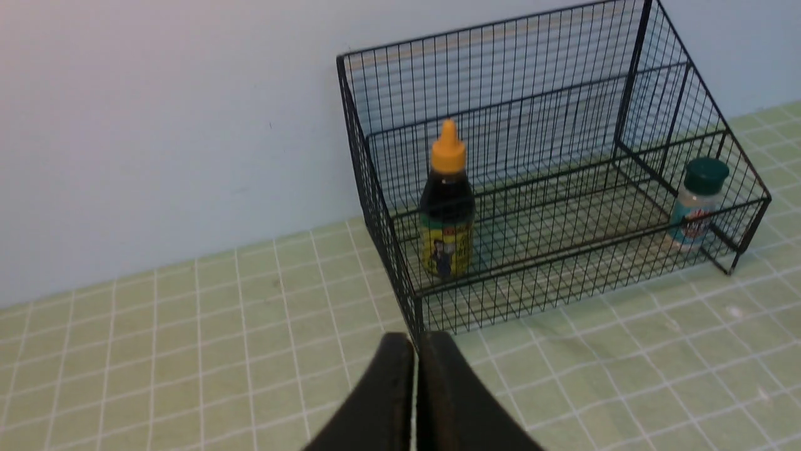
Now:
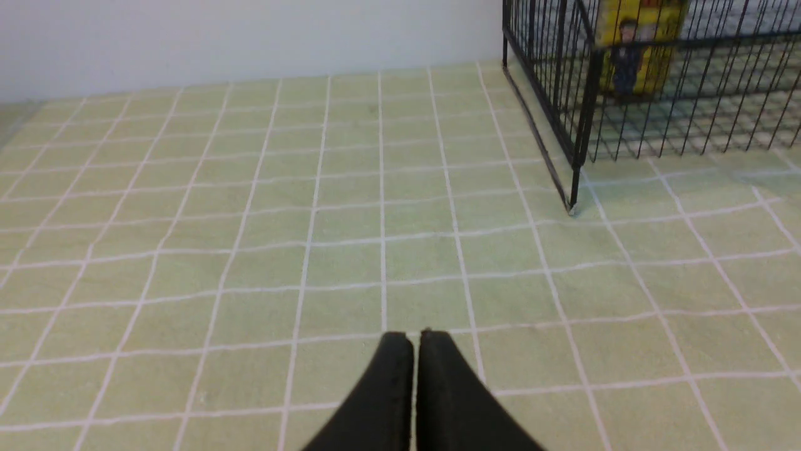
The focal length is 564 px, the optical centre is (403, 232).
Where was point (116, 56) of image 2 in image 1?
[55, 270]
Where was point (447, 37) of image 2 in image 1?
[321, 208]
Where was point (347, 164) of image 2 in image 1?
[266, 345]
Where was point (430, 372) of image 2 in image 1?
on the gripper
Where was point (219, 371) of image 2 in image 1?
out of view
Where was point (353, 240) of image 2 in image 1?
[283, 418]
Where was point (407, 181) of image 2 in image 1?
[312, 355]
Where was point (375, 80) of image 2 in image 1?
[271, 249]
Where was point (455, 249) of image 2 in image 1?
hidden
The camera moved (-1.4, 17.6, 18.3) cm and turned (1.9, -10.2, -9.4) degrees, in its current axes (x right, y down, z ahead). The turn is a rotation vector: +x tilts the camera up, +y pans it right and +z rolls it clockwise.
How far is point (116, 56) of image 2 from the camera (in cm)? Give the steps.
Match in image 1: (55, 270)
Lens distortion: small
With the camera's turn undone = (55, 270) rotated by (-1.9, 10.2, 9.4) degrees = (178, 240)
Shift in y = 240 - 56 = 184 px
Pixels from centre = 240 - 232 = 8 px
Depth = (focal length * move down - pixels from centre * move ahead) / shift = (564 * 17.6 - 8 * 18.3) / 184 = (9926.4 - 146.4) / 184 = 9780 / 184 = 53.2 cm
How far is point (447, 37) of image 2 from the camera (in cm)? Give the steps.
Match in image 1: (321, 208)
Lens distortion: small
With the camera's turn undone = (321, 208) rotated by (-1.9, 10.2, 9.4) degrees = (425, 222)
Shift in y = 222 - 37 = 185 px
Pixels from centre = 222 - 232 = -10 px
Depth = (focal length * move down - pixels from centre * move ahead) / shift = (564 * 17.6 - (-10) * 18.3) / 185 = (9926.4 - (-183)) / 185 = 10109.4 / 185 = 54.6 cm
